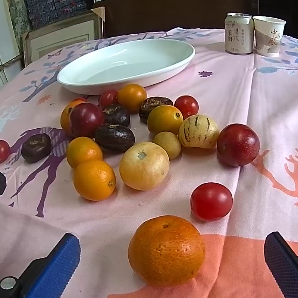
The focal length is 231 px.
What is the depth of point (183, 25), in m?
1.064
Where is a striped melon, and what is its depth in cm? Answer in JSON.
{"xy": [198, 132], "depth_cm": 20.6}
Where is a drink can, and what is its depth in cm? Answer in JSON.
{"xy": [239, 33], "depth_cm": 40.4}
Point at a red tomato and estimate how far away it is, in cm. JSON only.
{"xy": [211, 201], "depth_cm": 16.0}
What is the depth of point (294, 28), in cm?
86.6
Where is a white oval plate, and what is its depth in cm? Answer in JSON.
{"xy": [127, 65], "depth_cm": 42.2}
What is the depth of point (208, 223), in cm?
17.0
